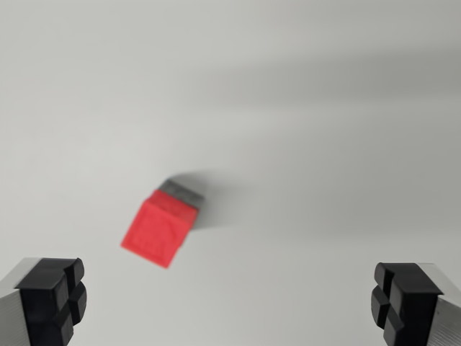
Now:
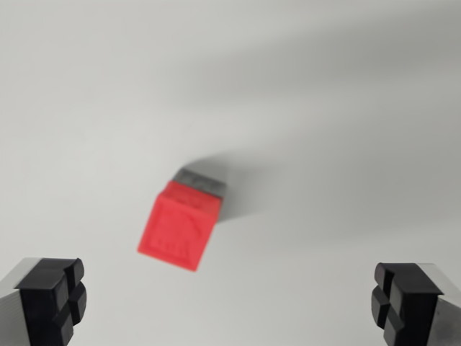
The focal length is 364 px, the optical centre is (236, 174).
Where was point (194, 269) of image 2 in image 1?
[167, 267]
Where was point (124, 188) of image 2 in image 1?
[115, 190]
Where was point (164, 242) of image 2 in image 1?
[144, 241]
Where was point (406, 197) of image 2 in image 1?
[356, 227]
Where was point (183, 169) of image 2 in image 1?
[168, 180]
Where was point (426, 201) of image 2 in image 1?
[372, 232]
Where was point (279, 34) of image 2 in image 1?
[263, 78]
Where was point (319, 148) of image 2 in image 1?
[287, 176]
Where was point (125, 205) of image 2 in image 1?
[114, 205]
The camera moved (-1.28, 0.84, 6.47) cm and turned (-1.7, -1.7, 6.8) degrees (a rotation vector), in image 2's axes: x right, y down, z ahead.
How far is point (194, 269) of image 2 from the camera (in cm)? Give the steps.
Same point in image 1: (167, 267)
Lens distortion: small
Without the rotation = (167, 267) rotated by (1.7, 1.7, -6.8) degrees = (189, 262)
Shift in y = 262 - 269 = -7 px, too small to triangulate
Depth ≈ 31.5 cm
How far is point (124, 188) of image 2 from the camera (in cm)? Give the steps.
Same point in image 1: (115, 190)
Lens distortion: small
Without the rotation = (115, 190) rotated by (1.7, 1.7, -6.8) degrees = (129, 193)
Shift in x = 129 - 124 = 5 px, too small to triangulate
Depth ≈ 41.3 cm
